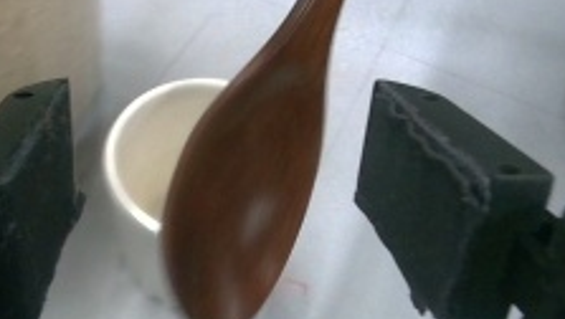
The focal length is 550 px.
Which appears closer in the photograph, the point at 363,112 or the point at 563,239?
the point at 563,239

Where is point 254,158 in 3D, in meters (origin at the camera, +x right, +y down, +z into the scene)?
(-0.007, 0.000, 0.124)

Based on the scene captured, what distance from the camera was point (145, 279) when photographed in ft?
0.657

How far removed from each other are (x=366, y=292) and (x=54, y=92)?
0.538 feet

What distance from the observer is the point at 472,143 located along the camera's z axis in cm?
9.2

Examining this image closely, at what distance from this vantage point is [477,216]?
0.276 feet

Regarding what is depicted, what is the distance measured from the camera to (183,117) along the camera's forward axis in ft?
0.638

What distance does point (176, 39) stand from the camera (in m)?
0.293

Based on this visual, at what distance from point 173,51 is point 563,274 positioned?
24.2 cm

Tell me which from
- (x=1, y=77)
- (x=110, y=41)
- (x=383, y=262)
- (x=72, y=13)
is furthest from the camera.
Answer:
(x=110, y=41)

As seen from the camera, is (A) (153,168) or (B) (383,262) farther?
(B) (383,262)

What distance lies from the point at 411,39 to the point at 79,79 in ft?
0.622

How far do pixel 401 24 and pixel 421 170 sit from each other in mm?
245

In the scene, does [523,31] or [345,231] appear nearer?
[345,231]

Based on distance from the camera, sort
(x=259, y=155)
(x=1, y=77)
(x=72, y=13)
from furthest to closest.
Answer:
1. (x=72, y=13)
2. (x=1, y=77)
3. (x=259, y=155)

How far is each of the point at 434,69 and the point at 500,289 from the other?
234 mm

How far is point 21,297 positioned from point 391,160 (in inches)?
2.76

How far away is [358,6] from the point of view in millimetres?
330

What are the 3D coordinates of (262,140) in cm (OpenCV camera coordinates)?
(-0.5, -0.4, 12.4)

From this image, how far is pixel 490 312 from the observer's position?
0.300 feet

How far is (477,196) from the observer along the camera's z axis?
8.5cm

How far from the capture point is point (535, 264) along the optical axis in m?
0.081

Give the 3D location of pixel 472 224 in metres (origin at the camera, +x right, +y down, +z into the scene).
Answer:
(0.027, 0.009, 0.085)
